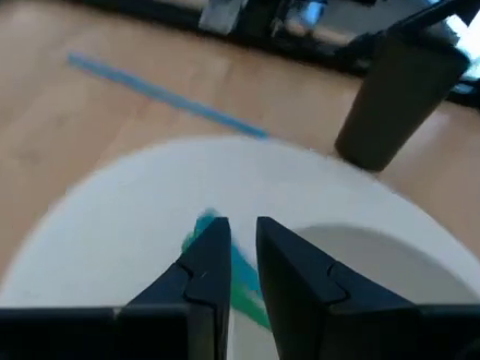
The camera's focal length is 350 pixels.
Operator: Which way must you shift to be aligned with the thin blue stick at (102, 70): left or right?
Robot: left
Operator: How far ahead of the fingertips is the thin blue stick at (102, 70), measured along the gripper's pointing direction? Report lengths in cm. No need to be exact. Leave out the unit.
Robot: 34
